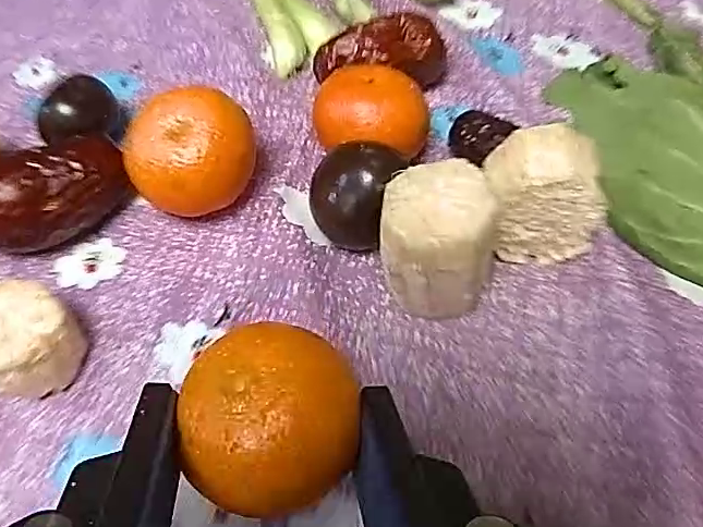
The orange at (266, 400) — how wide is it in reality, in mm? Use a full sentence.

For the orange at (266, 400), the width is 31mm.

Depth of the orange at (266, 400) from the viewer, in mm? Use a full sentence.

The range from the camera to the orange at (266, 400) is 106mm.

